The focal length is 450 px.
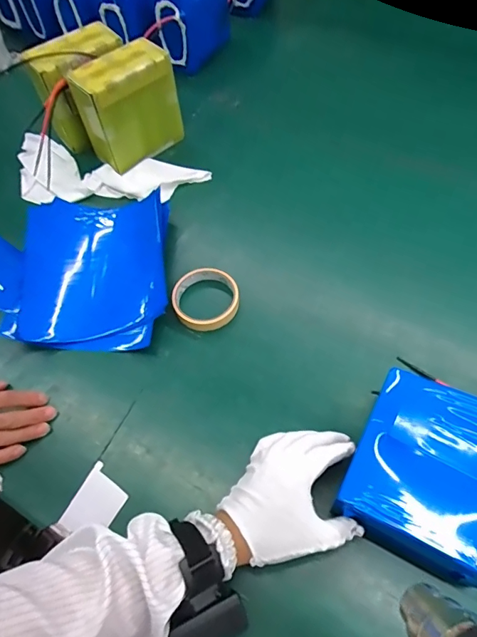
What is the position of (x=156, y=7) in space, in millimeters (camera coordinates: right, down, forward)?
(-142, -541, 784)

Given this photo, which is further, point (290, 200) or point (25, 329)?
point (290, 200)

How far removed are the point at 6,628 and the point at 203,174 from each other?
0.607 m

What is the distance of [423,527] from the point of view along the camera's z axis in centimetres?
37.8

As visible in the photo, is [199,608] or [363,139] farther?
[363,139]

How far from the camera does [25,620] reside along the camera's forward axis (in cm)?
29.8

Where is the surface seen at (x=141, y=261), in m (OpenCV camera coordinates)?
(-0.130, -0.076, 0.602)

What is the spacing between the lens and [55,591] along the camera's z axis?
320mm

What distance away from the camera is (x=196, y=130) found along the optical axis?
0.768 metres

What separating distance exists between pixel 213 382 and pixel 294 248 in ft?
0.766

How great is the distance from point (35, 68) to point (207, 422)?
0.555m

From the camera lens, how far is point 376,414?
42.8 centimetres

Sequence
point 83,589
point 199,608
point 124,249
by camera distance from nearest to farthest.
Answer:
point 83,589 → point 199,608 → point 124,249

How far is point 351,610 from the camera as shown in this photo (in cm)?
41.7

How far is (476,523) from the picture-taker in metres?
0.374

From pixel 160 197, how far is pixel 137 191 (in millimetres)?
63

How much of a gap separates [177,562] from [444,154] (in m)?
0.706

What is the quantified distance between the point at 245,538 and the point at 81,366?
0.936 feet

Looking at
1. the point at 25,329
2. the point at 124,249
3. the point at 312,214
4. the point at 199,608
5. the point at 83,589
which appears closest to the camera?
the point at 83,589

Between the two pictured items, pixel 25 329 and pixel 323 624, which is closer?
pixel 323 624

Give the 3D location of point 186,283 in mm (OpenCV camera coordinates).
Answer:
(-70, -46, 605)

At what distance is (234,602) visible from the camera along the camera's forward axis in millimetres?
393

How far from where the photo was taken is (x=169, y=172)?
69.9 centimetres
